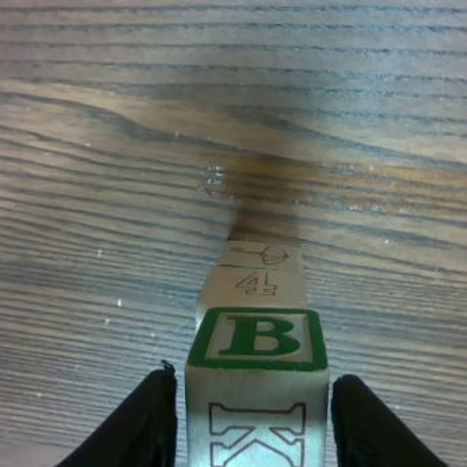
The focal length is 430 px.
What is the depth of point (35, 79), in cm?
16.0
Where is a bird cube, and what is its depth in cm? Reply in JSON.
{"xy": [257, 377], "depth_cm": 8.9}
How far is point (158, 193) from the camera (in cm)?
17.0
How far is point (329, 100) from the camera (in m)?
0.159
